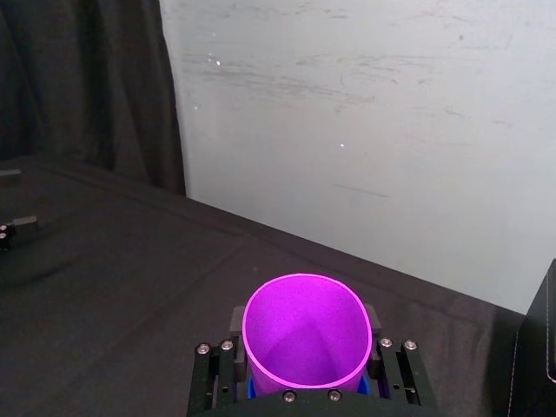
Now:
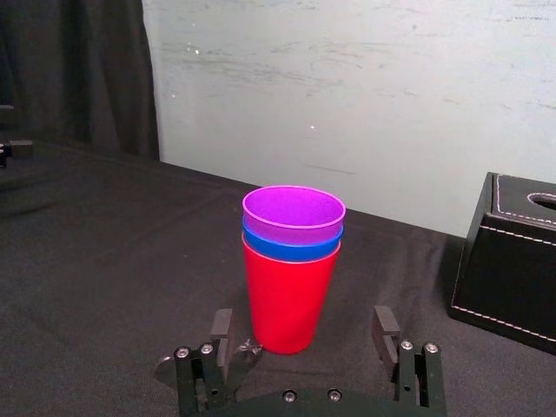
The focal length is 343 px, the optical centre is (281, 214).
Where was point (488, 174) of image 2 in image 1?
[552, 263]
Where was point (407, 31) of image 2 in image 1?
[452, 43]
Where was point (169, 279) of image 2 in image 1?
[179, 384]
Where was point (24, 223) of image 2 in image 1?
[37, 295]
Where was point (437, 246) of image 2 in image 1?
[484, 326]
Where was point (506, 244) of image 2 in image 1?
out of view
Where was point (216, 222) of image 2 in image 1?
[234, 290]
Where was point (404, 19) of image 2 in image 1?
[449, 29]
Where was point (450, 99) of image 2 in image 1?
[502, 120]
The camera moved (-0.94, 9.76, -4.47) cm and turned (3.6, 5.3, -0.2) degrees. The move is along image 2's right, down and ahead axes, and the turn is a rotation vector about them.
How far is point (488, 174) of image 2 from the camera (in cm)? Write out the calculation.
In image 1: (552, 263)
Lens distortion: small
Corrected for the turn = (552, 263) rotated by (-3.6, -5.3, 0.2) degrees = (506, 282)
Parallax in y = 282 - 174 = 108 px
Pixels from centre = 282 - 214 = 68 px
Depth = (focal length * move down - pixels from centre * move ahead) / parallax = (343 * 9.76 - 68 * (-4.47)) / 108 = (3347.68 - (-303.96)) / 108 = 3651.64 / 108 = 33.8 cm
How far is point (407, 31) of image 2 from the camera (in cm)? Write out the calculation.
In image 1: (452, 43)
Lens distortion: small
Corrected for the turn = (452, 43) rotated by (-3.6, -5.3, 0.2) degrees = (410, 76)
Parallax in y = 76 - 31 = 45 px
Pixels from centre = 76 - 214 = -138 px
Depth = (focal length * move down - pixels from centre * move ahead) / parallax = (343 * 9.76 - (-138) * (-4.47)) / 45 = (3347.68 - 616.86) / 45 = 2730.82 / 45 = 60.7 cm
